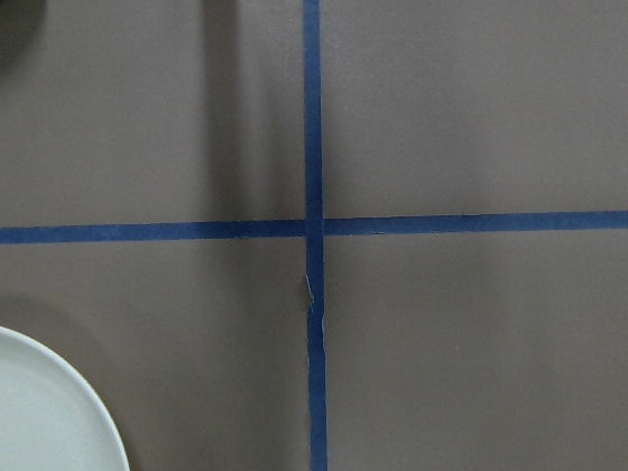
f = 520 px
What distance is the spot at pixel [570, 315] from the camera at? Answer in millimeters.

293mm

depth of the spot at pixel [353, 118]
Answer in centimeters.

30cm

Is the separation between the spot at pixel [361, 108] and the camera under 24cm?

no

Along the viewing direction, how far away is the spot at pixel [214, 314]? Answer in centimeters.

30cm

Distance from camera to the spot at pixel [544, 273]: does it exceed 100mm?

yes

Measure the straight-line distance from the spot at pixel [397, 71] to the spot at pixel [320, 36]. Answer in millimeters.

50mm

